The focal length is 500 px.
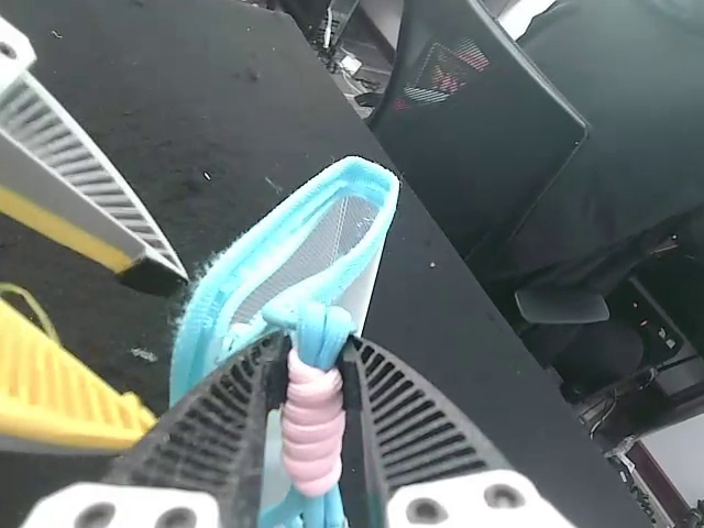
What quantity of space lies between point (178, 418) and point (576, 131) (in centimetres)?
56.0

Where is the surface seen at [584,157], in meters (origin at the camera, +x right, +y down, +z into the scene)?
(0.316, -0.131, 0.664)

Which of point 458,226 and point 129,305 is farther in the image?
point 458,226

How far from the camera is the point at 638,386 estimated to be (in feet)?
4.778

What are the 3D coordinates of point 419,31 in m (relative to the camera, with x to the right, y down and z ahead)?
(0.105, -0.320, 0.711)

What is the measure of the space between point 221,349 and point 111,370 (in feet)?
0.627

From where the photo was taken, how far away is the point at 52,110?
0.131 m

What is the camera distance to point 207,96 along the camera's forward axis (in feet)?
1.645

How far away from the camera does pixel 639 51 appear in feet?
2.069

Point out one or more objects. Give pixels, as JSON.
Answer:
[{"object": "pull cord", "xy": [314, 429]}]

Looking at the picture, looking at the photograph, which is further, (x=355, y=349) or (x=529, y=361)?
(x=529, y=361)

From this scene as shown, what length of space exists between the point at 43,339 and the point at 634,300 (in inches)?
62.58

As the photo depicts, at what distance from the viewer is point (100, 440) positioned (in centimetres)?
10.2

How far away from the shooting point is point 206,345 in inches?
5.53

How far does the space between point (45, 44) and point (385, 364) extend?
0.475m

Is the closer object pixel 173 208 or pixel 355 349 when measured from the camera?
pixel 355 349

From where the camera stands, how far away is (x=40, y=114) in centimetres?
12.8

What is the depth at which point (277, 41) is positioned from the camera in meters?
0.636
